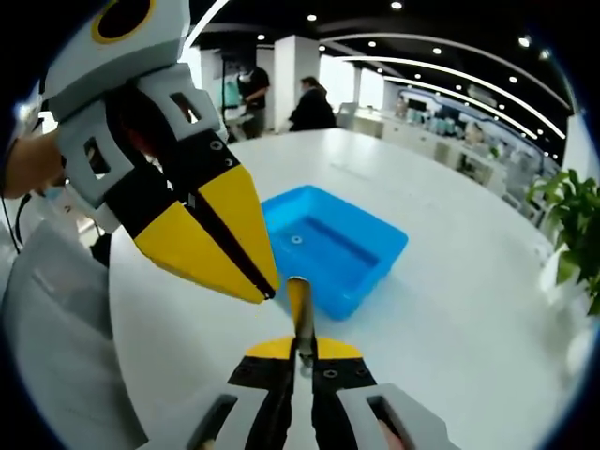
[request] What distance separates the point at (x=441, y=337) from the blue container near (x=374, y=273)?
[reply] 12.1 cm
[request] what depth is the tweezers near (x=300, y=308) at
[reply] 8.5 cm
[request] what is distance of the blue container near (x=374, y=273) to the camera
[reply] 17.3 cm
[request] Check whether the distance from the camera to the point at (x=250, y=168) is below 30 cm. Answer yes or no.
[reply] no
